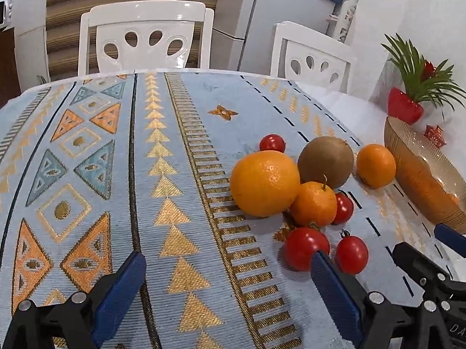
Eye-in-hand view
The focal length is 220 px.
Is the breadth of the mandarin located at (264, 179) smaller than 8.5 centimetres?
Yes
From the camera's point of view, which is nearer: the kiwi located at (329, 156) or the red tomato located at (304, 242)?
The red tomato
